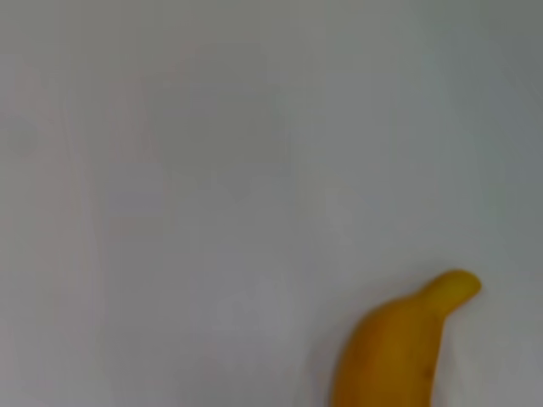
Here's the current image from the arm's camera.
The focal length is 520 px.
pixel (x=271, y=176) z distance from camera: 10 in
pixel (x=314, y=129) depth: 10 in
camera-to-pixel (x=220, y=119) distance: 10 in
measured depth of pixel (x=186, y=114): 10 in
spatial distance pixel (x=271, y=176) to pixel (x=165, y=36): 4 in
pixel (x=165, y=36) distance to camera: 11 in
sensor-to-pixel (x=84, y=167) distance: 10 in
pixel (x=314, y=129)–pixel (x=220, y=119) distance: 2 in
